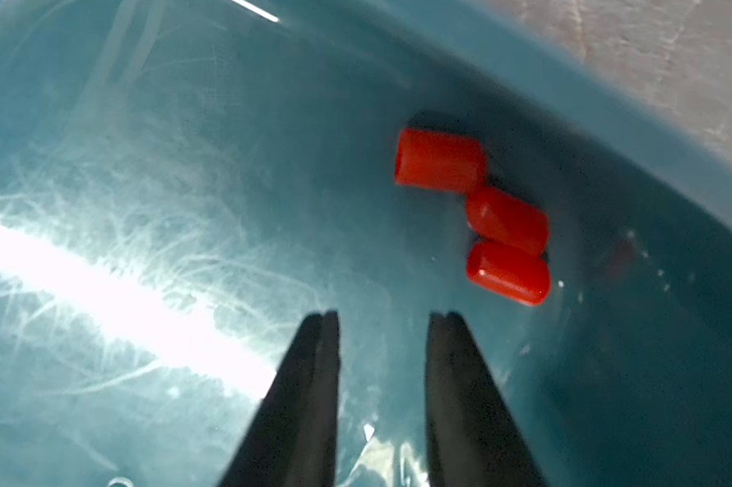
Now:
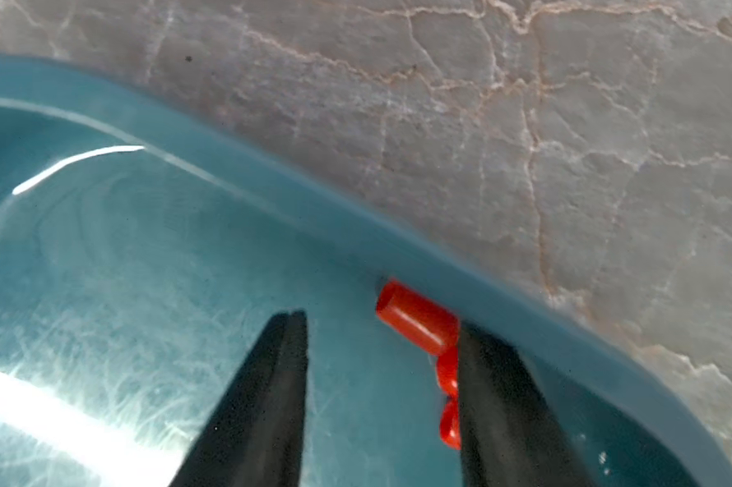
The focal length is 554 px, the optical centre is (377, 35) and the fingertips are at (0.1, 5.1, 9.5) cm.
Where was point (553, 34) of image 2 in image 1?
out of view
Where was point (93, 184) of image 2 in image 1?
out of view
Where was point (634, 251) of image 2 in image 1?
[687, 91]
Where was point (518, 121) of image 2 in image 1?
out of view
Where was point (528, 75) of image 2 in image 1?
out of view
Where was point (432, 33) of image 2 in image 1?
out of view
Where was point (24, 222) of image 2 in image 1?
[12, 40]
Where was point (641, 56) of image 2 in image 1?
out of view
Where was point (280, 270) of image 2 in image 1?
[294, 105]
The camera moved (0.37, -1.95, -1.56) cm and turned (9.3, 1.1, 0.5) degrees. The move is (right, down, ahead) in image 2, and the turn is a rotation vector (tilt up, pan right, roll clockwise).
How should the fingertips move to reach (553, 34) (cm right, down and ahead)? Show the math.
In image 1: out of view, so can't triangulate
Depth ≈ 14.1 cm
Right of the camera = (x - centre x) · depth / focal length = (553 - 377) · 14.1 / 554 = 4.5 cm
Down from the camera = (y - centre y) · depth / focal length = (34 - 35) · 14.1 / 554 = 0.0 cm
From the fingertips = (right, down, depth) - fingertips = (4.5, 0.0, 14.1) - (0.1, 5.1, 9.5) = (4.4, -5.1, 4.6) cm
Would closing now pinch that exact spot? no
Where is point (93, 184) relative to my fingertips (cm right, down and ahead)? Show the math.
In image 1: out of view, so can't triangulate
Depth ≈ 12.5 cm
Right of the camera ≈ -6.4 cm
Down from the camera ≈ 3.1 cm
From the fingertips = (right, down, depth) - fingertips = (-6.4, 3.1, 12.5) - (0.1, 5.1, 9.5) = (-6.5, -2.0, 3.0) cm
Would closing now pinch that exact spot? no
